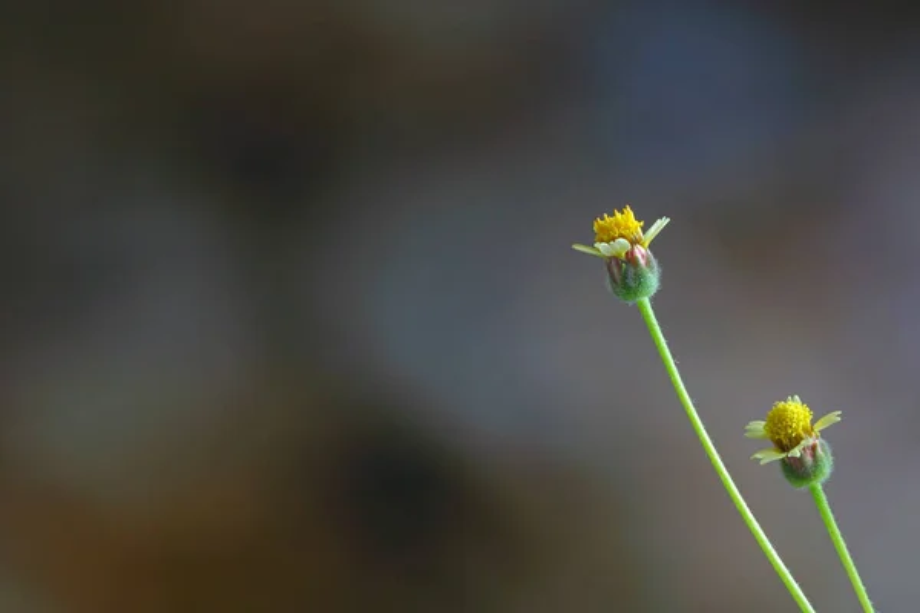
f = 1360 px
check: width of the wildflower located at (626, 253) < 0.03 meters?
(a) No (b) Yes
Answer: b
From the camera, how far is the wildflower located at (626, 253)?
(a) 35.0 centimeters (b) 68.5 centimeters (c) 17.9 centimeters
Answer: c
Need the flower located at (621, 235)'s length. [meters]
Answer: 0.014 meters
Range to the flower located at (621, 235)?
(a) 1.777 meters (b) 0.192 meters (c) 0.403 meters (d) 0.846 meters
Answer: b
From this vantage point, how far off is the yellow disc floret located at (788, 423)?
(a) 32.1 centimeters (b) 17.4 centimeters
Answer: b
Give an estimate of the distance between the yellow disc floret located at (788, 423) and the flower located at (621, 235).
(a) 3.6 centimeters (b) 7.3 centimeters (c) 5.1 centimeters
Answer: a
